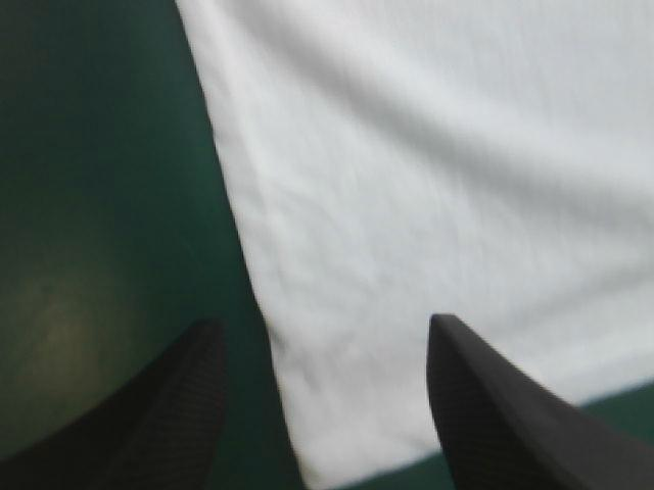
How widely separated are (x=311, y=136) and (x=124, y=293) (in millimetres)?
90

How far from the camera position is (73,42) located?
0.591 feet

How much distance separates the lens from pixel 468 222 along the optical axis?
7.81 inches

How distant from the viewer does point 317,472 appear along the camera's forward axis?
0.640 feet

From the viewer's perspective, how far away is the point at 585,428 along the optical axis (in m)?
0.072

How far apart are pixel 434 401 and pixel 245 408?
0.100 meters

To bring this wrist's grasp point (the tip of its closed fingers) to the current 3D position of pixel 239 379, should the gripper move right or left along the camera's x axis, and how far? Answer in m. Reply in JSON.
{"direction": "left", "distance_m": 0.033}

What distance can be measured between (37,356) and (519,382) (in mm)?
167

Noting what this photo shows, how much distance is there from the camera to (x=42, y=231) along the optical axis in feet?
0.597

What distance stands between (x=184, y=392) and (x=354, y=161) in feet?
0.399

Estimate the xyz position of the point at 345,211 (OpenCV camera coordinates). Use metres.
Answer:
(0.009, -0.003, 0.194)

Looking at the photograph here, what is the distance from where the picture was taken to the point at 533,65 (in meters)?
0.198

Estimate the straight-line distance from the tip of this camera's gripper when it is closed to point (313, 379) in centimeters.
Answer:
8.0

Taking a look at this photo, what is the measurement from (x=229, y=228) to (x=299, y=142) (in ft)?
0.137

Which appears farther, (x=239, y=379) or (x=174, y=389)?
(x=239, y=379)

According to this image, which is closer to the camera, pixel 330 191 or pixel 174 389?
pixel 174 389

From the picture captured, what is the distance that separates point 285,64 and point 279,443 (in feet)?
0.468

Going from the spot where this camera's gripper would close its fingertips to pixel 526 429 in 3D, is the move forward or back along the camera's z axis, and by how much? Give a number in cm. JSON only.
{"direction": "back", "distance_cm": 4.8}

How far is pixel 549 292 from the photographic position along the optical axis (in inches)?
7.97

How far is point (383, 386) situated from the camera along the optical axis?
7.76 inches

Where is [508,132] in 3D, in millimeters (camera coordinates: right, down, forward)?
(72, -34, 198)

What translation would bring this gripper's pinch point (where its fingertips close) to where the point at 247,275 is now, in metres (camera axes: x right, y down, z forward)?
(-0.030, -0.011, 0.070)

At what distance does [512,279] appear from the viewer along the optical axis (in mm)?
201

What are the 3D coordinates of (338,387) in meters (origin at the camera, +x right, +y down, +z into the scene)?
(0.006, 0.065, 0.195)
